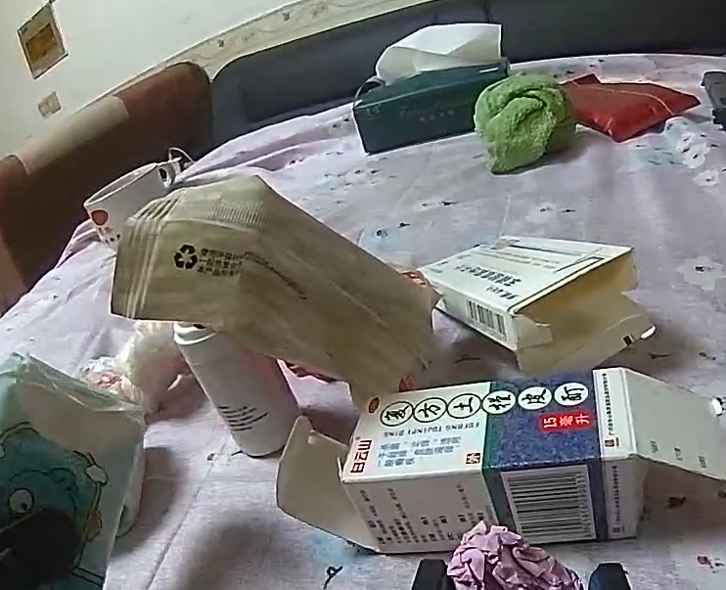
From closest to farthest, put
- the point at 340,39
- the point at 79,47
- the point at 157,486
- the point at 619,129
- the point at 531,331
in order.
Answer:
the point at 531,331 → the point at 157,486 → the point at 619,129 → the point at 340,39 → the point at 79,47

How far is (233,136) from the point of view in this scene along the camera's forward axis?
1890 millimetres

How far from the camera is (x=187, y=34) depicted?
2085 mm

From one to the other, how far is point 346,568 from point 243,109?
1886mm

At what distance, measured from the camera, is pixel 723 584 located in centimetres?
11.6

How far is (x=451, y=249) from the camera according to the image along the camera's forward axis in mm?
326

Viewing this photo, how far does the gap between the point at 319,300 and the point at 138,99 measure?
195.7 cm

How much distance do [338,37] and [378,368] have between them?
1.72 meters

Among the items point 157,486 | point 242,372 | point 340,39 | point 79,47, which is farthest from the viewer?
point 79,47

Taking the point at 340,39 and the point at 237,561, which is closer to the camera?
the point at 237,561

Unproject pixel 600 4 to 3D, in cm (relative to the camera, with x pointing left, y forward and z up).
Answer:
(-52.8, 130.2, 75.6)

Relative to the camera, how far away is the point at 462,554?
105 mm

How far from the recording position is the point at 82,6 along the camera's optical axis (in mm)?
2185

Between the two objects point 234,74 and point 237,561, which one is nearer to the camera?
point 237,561

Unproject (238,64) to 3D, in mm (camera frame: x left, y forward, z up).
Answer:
(454, 1928, 791)

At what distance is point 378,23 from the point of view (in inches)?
64.75

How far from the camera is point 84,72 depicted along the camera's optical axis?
7.738 ft

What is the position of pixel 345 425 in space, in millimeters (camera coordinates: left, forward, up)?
(7, 224, -49)

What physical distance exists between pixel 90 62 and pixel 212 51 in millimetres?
699

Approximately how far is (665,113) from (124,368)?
40.6 cm

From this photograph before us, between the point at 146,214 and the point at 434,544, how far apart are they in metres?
0.12

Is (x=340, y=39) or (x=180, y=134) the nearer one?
(x=340, y=39)

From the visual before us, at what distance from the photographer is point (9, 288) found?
1.52 metres
